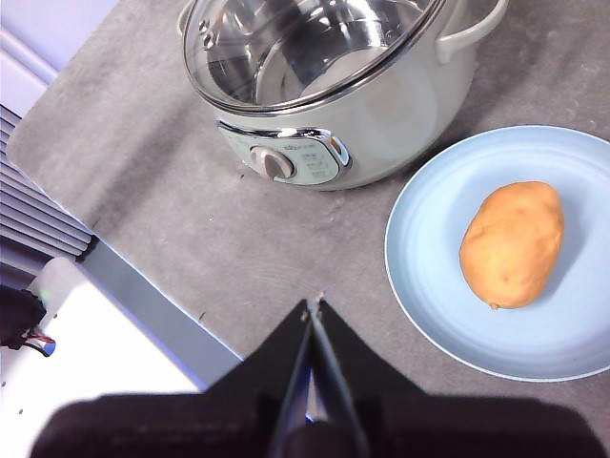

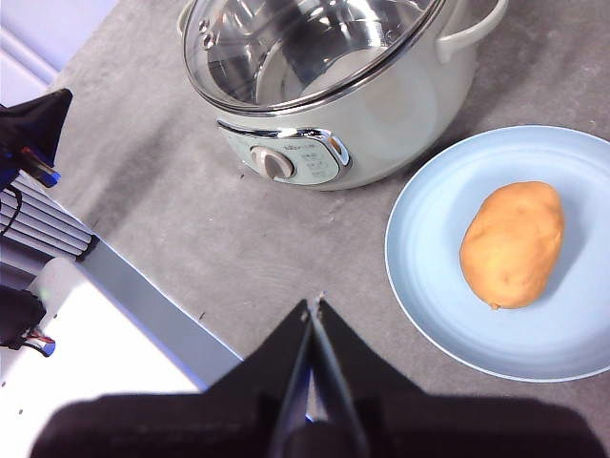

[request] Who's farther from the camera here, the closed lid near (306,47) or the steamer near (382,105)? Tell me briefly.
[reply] The closed lid is further.
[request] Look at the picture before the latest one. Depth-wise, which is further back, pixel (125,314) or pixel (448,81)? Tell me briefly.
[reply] Pixel (125,314) is the more distant one.
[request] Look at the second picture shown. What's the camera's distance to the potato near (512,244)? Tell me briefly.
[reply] I'd say 0.287 meters.
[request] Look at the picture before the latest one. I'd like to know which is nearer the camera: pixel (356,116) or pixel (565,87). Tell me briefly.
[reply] It looks like pixel (356,116) is nearer.
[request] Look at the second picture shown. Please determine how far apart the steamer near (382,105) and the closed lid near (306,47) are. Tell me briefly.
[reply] It's about 0.187 meters.
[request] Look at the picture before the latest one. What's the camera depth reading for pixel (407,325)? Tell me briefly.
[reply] Looks like 0.352 meters.
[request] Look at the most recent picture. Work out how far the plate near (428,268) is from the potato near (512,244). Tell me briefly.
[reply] Roughly 0.083 meters in a straight line.
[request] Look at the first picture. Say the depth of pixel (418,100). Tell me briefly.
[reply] Approximately 0.331 meters.
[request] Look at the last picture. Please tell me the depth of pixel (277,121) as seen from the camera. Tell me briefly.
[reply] Approximately 0.323 meters.
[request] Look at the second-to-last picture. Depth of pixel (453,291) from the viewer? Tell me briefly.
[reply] It's 0.344 meters away.
